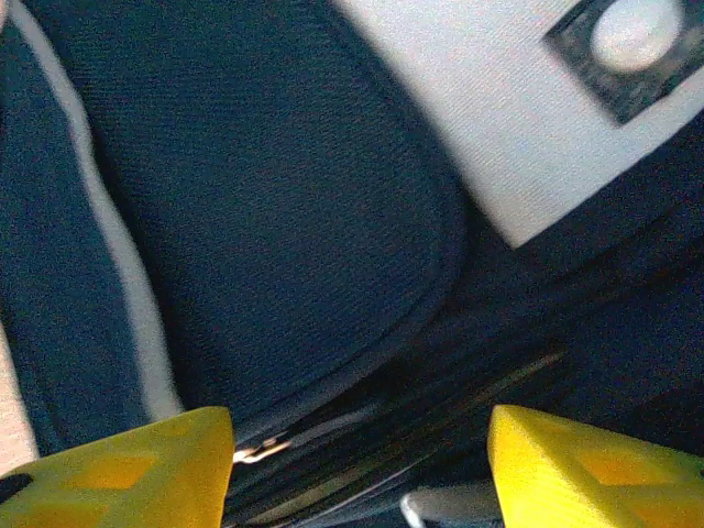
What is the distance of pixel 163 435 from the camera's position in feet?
0.252

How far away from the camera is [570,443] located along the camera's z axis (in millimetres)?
71

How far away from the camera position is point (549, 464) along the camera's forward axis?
66 mm

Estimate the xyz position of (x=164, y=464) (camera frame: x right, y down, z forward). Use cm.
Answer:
(-3.0, 3.1, 6.7)

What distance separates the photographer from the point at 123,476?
0.237ft

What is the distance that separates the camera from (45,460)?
68mm

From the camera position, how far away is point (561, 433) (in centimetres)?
7.5

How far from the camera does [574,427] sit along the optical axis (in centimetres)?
7.7

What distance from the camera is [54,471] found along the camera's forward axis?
0.065 metres

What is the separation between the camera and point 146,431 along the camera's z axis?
7.8 cm
